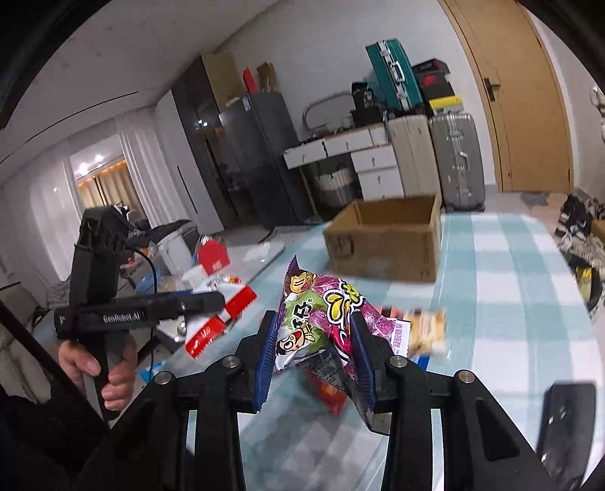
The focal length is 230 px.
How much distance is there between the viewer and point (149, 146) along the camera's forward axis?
2882mm

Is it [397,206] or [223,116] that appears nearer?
[397,206]

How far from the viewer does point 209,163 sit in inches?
112.66

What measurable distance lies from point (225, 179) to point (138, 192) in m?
1.72

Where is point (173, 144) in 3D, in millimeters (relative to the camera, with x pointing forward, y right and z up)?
(2922, -2269, 1919)

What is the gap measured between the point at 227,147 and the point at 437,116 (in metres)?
2.43

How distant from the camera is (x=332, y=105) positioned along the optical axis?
2055 mm

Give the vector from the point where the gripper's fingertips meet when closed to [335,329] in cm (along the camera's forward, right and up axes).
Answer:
(-0.8, 1.1, 0.0)

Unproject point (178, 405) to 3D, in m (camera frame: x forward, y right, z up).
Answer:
(0.062, -0.049, -0.053)

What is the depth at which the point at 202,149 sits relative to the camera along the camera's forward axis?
276.9 centimetres

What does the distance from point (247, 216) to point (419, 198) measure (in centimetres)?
288.6

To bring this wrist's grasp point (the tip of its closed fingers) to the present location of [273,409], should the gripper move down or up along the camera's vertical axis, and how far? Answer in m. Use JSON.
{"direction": "down", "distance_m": 0.165}

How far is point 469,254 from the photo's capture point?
0.41 m

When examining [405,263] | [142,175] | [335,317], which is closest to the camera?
[335,317]

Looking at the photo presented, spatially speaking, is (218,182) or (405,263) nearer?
(405,263)

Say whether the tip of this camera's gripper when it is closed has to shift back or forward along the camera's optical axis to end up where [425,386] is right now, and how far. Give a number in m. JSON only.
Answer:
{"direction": "back", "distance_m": 0.067}

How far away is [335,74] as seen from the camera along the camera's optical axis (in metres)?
1.87

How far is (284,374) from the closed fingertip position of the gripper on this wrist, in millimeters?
235

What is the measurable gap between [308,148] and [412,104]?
1.07 m

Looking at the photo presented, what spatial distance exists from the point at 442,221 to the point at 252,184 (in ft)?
8.06

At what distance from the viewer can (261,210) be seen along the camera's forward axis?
2791 mm

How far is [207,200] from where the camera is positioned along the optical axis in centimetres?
325.4

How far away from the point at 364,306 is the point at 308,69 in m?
2.84

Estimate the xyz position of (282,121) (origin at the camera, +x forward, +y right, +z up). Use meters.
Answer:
(2.289, -0.351, 1.611)

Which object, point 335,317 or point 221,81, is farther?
point 221,81

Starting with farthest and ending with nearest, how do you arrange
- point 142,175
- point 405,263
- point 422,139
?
point 142,175 → point 422,139 → point 405,263

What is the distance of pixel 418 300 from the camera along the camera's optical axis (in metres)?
0.36
